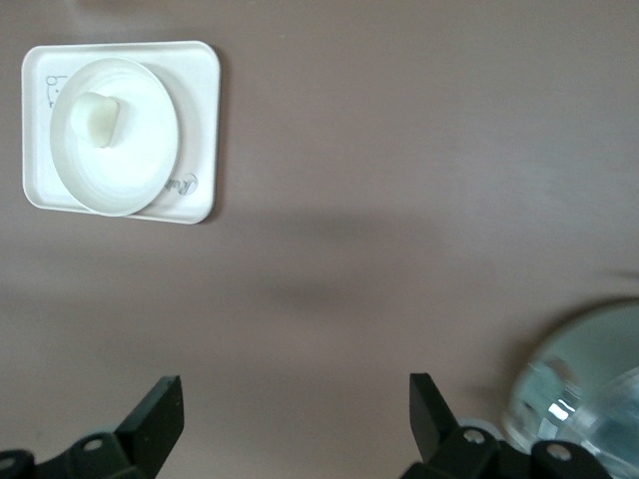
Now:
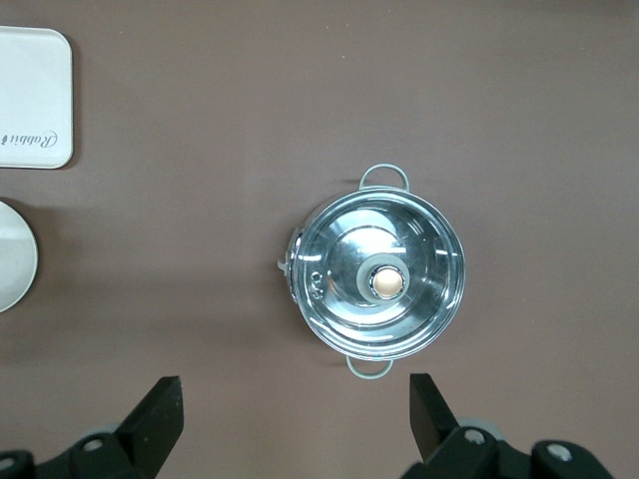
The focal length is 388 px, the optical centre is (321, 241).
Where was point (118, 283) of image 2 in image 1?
[258, 379]
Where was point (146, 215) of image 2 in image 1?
[300, 294]
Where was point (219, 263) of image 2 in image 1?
[396, 377]
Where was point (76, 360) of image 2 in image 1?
[205, 461]
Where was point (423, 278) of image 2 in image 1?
out of view
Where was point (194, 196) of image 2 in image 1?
[368, 275]
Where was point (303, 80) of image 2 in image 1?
[568, 98]
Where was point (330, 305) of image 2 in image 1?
out of view
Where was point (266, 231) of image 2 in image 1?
[474, 340]
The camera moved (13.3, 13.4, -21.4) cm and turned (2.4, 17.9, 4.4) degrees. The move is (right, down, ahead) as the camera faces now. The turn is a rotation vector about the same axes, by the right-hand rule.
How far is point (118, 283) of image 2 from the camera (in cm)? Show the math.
In image 1: (258, 379)
Lens distortion: small
Corrected for the turn = (258, 379) rotated by (-2.4, -17.9, -4.4) degrees = (133, 423)
Disparity in y = 423 - 283 = 140 px
Pixels from centre = 423 - 241 = 182 px
Depth = (focal length * move down - pixels from centre * move ahead) / disparity = (388 * 13.4 - 182 * (-21.4)) / 140 = (5199.2 - (-3894.8)) / 140 = 9094 / 140 = 65.0 cm
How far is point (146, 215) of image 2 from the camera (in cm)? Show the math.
In image 1: (300, 294)
Lens distortion: small
Corrected for the turn = (300, 294) rotated by (-2.4, -17.9, -4.4) degrees = (177, 321)
Disparity in y = 321 - 215 = 106 px
Pixels from centre = 321 - 241 = 80 px
Depth = (focal length * move down - pixels from centre * move ahead) / disparity = (388 * 13.4 - 80 * (-21.4)) / 106 = (5199.2 - (-1712)) / 106 = 6911.2 / 106 = 65.2 cm
